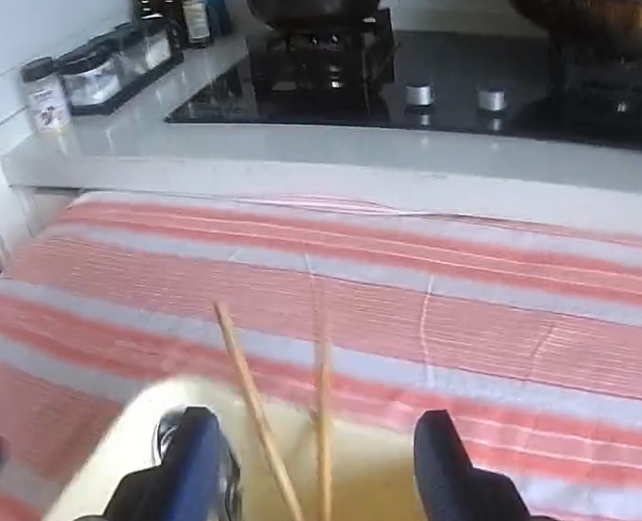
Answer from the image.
Q: closer one? pixel (610, 213) / pixel (550, 119)
Options: pixel (550, 119) | pixel (610, 213)
A: pixel (610, 213)
Q: From this vantage point, how far off is pixel (291, 172)?
Options: 60 centimeters | 107 centimeters | 33 centimeters | 192 centimeters
A: 60 centimeters
Q: Does pixel (87, 153) or pixel (490, 190) sit farther from the camera?
Options: pixel (87, 153) | pixel (490, 190)
A: pixel (87, 153)
Q: Which sits further from the lens, pixel (626, 252) or pixel (120, 453)?
Options: pixel (626, 252) | pixel (120, 453)
A: pixel (626, 252)
Q: Judging from the image, how far is pixel (291, 172) from pixel (626, 252)?
Options: 96 centimeters | 58 centimeters | 21 centimeters | 35 centimeters
A: 35 centimeters
Q: Between pixel (550, 119) and pixel (87, 153), what's the distance?
Options: 58 centimeters | 91 centimeters
A: 58 centimeters
